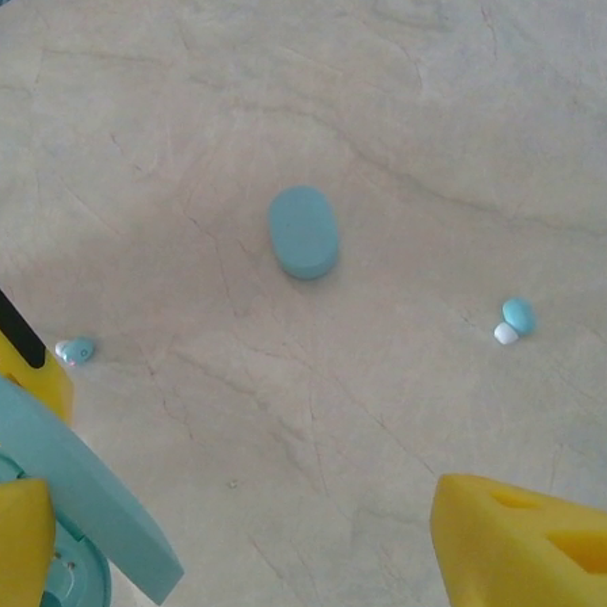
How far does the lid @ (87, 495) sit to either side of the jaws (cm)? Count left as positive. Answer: +3.0
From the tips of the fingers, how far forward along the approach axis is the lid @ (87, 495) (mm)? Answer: 8
